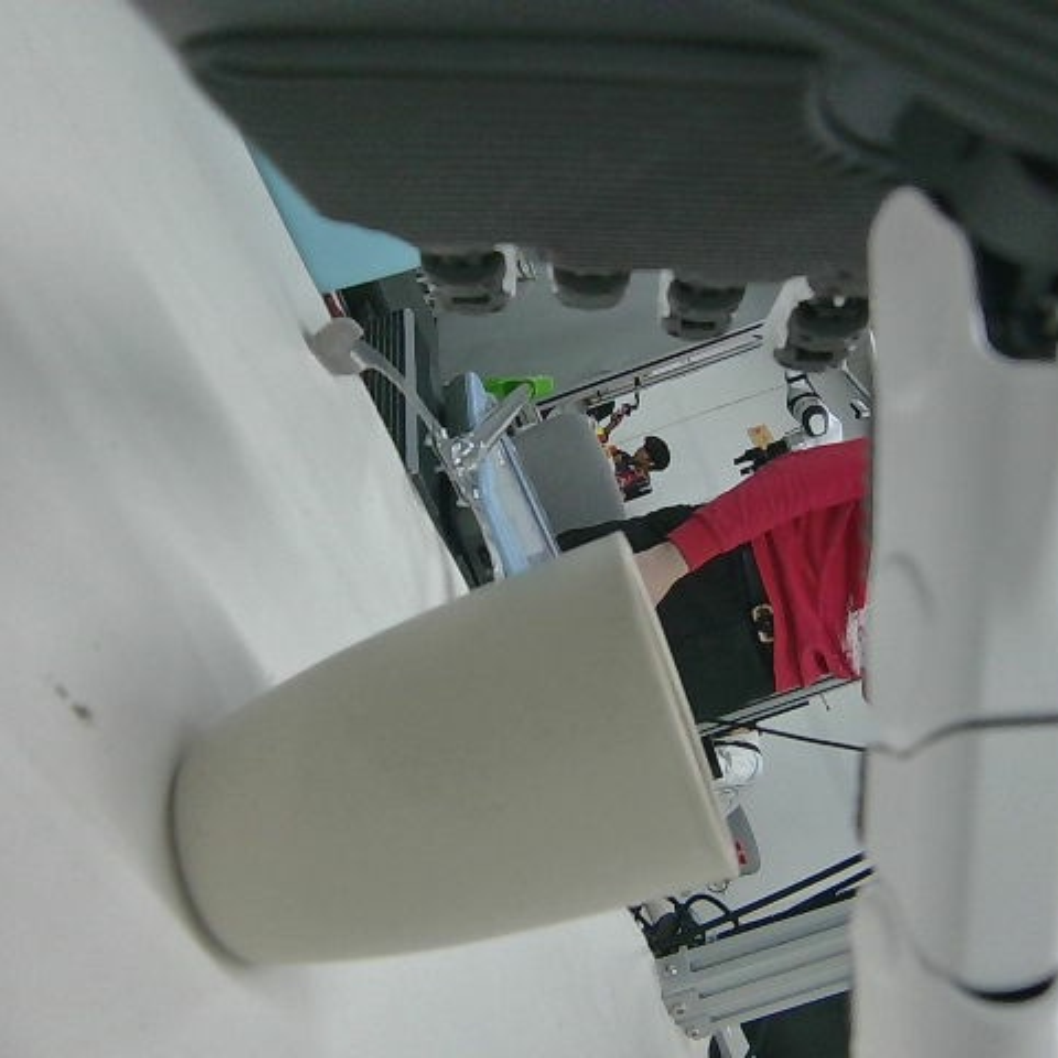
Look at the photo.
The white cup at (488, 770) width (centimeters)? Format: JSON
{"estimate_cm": 6}
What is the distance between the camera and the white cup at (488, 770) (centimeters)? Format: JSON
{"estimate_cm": 19}
